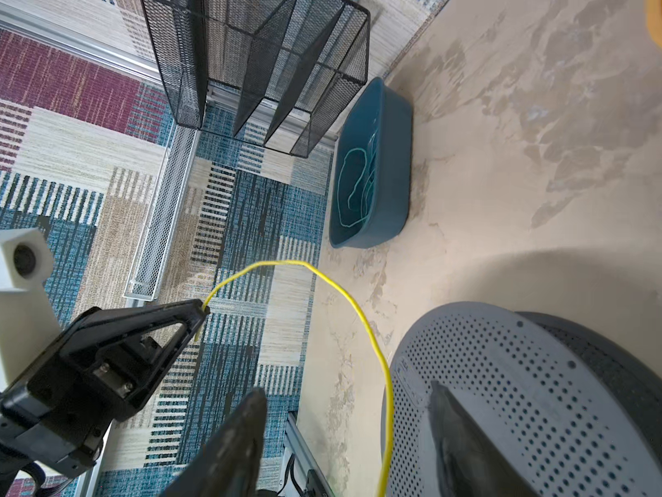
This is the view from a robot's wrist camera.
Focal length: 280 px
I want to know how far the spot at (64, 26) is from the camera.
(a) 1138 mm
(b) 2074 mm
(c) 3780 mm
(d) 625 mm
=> (d) 625 mm
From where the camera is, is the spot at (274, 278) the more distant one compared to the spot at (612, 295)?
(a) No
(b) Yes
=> (b) Yes
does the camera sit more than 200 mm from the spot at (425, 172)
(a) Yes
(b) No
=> (a) Yes
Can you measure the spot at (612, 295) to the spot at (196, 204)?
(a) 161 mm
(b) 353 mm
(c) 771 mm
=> (c) 771 mm
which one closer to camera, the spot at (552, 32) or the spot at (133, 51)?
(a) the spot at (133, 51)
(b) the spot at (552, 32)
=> (b) the spot at (552, 32)
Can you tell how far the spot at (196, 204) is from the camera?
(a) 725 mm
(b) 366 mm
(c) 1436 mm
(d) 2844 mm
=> (a) 725 mm
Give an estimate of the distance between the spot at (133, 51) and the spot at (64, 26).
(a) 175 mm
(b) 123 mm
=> (b) 123 mm
